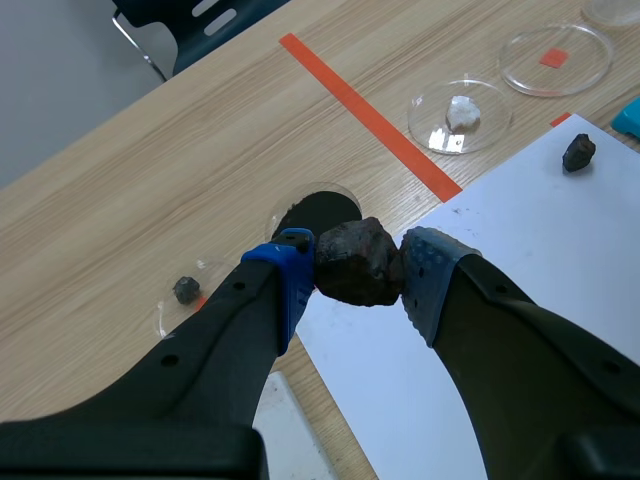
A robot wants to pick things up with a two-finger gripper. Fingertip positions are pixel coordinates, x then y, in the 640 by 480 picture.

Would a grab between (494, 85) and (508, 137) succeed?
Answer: No

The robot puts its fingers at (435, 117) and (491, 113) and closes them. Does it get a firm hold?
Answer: Yes

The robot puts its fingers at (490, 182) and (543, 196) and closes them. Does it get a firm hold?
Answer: No

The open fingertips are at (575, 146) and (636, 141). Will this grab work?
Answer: No

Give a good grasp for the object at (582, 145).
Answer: [[549, 151], [606, 165]]

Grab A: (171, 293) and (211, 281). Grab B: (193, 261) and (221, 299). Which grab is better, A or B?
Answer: A

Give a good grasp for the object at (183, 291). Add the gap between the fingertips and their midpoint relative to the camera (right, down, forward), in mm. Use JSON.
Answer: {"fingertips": [[177, 275], [202, 315]], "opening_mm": 53, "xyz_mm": [-119, 42, 350]}

